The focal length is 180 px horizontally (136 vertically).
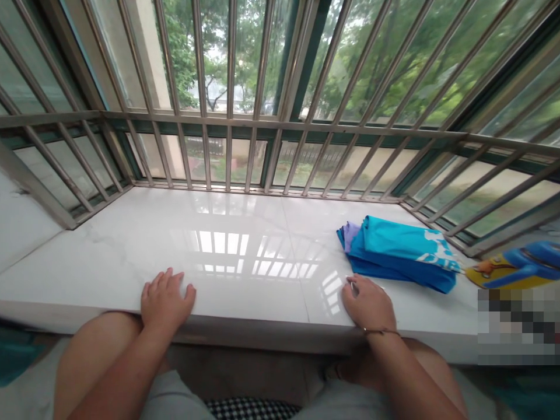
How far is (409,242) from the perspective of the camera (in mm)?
636

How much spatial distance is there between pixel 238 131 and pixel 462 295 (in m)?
1.002

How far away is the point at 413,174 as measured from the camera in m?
1.053

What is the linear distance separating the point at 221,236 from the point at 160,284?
0.910 metres

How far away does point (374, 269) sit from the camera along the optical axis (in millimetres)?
638

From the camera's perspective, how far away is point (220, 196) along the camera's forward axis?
93.8 centimetres

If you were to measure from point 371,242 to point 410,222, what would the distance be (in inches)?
19.07

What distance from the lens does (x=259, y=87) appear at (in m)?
0.579

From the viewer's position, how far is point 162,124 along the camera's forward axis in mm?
654

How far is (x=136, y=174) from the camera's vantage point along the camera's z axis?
834mm

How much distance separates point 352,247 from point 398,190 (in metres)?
0.701

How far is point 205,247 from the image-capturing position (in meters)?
1.412

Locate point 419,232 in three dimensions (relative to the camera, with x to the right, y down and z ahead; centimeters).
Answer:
(41.6, 9.0, 66.8)

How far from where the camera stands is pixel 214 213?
1058 millimetres

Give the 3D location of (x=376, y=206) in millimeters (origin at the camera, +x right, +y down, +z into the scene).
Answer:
(469, -28, 1047)

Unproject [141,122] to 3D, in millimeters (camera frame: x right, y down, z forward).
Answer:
(-558, -468, 613)
